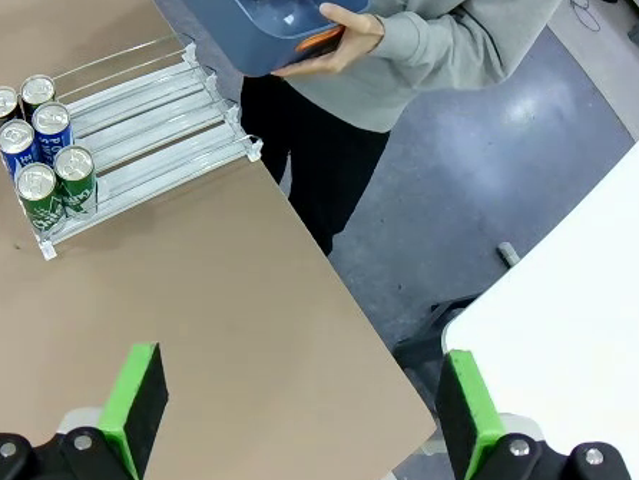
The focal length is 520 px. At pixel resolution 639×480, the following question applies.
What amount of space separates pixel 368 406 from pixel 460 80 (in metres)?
0.494

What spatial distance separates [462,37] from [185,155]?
454 millimetres

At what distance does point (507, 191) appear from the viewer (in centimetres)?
224.3

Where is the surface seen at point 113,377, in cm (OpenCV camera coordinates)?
(-27.6, 18.9, 64.5)

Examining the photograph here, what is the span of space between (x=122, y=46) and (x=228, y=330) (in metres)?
0.536

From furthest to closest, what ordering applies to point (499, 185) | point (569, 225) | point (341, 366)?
1. point (499, 185)
2. point (569, 225)
3. point (341, 366)

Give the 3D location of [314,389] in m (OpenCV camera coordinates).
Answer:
(-0.006, 0.218, 0.733)

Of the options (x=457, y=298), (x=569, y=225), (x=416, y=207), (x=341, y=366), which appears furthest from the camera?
(x=416, y=207)

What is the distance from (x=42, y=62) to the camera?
76.8 centimetres

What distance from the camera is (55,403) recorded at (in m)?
0.605

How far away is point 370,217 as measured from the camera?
1.943m

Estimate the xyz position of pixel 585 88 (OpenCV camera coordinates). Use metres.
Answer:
(1.662, -0.918, 2.812)

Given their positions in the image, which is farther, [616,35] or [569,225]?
[616,35]

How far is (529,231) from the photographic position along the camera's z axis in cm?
220.2

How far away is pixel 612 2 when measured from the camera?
3.537m

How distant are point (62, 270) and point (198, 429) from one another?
0.294 m

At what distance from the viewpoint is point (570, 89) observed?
2743mm

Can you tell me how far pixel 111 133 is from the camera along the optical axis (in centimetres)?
76.0

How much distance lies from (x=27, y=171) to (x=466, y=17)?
61.4cm

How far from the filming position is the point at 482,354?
2.789 ft

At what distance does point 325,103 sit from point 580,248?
634mm

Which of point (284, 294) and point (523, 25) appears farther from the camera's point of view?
point (284, 294)

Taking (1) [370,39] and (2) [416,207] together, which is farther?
(2) [416,207]
